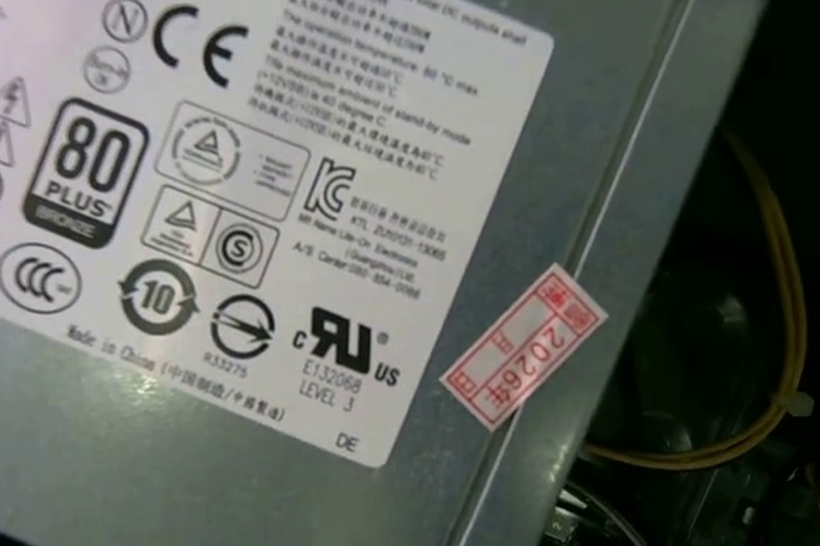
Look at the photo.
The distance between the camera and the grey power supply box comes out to 0.05 metres.
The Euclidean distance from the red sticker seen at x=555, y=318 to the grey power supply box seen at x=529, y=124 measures 0.02 metres.
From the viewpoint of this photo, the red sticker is 0.05 metres away.
